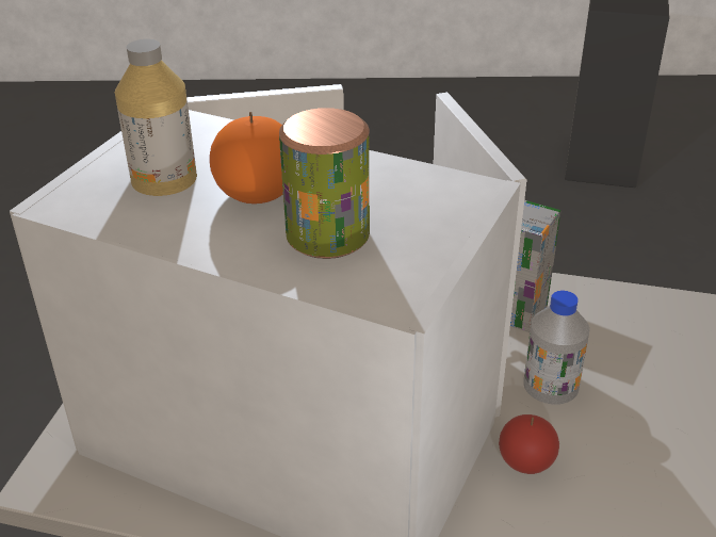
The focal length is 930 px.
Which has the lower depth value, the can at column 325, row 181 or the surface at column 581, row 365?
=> That's the can at column 325, row 181.
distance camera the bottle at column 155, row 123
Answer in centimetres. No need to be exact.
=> Its depth is about 84 cm.
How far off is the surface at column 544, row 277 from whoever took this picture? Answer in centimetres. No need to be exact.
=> I'd say 120 cm.
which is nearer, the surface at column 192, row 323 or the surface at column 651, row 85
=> It's the surface at column 192, row 323.
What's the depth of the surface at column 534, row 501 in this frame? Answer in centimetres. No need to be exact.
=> Maybe 100 cm.
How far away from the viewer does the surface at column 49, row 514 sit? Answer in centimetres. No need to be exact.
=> Somewhere near 99 cm.
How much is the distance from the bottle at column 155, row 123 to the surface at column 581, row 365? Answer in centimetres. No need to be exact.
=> It comes to 57 cm.
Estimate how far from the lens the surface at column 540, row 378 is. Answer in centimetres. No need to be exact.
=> 110 cm, roughly.
